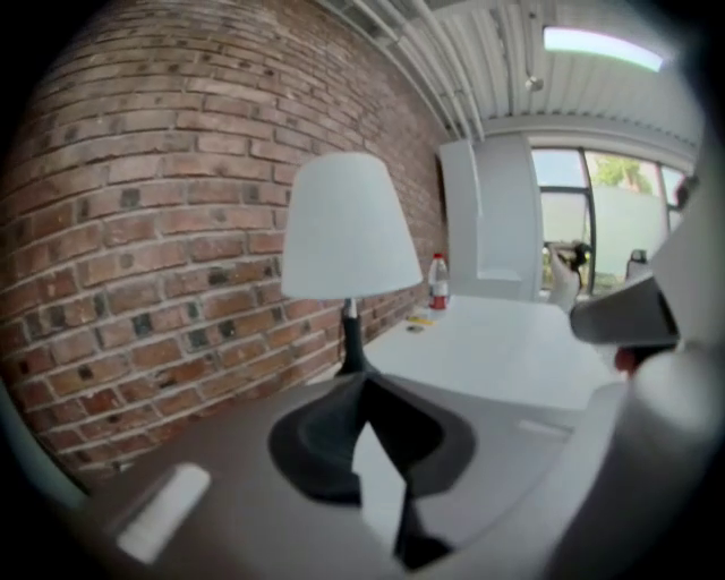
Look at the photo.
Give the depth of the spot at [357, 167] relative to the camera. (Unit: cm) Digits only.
17.5
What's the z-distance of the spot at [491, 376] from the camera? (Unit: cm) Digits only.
26.8
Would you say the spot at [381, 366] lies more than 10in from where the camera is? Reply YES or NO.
YES.
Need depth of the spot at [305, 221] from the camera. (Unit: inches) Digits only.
7.1
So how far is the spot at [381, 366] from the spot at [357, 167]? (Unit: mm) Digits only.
359
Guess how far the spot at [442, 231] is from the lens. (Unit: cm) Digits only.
137.1
